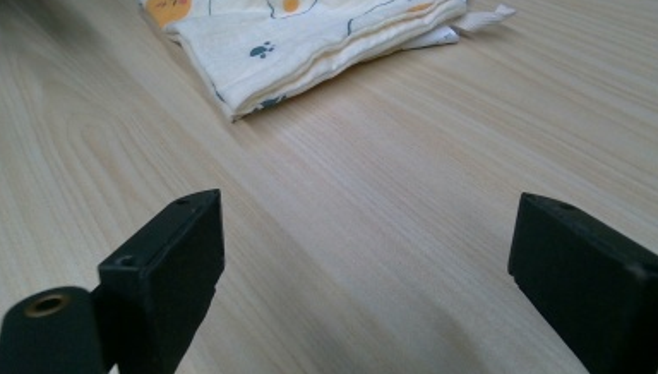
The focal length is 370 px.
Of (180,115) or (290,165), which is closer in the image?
(290,165)

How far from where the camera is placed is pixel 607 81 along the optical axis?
18.1 centimetres

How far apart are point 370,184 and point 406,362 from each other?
0.226 feet

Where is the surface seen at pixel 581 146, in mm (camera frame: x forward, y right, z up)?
(160, 110, 18)

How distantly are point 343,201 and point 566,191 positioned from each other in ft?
0.295

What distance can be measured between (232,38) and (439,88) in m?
0.112

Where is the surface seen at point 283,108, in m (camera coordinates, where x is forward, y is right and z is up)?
(0.184, -0.023, 0.039)

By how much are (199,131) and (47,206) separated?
0.237ft

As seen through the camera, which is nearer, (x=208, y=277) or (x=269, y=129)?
(x=208, y=277)

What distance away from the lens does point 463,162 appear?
160 mm

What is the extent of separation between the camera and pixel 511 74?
7.40 inches

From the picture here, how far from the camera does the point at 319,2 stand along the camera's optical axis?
0.211 metres

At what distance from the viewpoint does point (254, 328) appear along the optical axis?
0.128 meters

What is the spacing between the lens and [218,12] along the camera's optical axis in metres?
0.215

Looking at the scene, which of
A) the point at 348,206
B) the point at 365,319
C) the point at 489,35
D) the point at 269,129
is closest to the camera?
the point at 365,319

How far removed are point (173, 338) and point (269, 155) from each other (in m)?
0.109

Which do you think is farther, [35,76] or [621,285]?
[35,76]

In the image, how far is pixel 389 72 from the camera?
19.4cm

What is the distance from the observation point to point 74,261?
0.478 ft

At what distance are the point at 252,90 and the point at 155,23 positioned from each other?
115 millimetres

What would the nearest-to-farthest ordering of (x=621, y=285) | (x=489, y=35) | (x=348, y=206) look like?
(x=621, y=285) < (x=348, y=206) < (x=489, y=35)

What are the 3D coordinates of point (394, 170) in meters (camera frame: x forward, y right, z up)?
(0.160, 0.028, 0.007)

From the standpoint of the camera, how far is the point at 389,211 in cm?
14.9
